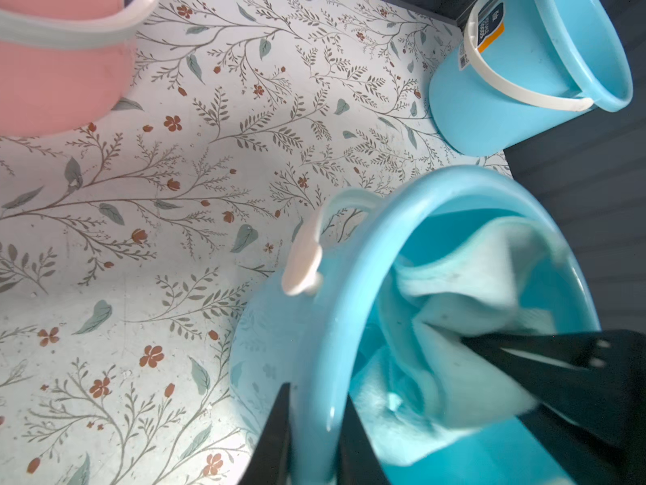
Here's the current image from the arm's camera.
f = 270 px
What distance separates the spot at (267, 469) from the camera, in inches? About 2.4 inches from the camera.
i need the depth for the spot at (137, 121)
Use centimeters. 24.3 centimeters or so.
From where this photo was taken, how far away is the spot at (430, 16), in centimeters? About 54.1 centimeters from the camera.
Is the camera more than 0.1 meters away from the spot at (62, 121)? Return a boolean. true
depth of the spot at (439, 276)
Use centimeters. Around 12.7 centimeters.
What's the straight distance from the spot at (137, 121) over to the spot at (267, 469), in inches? 11.3 inches
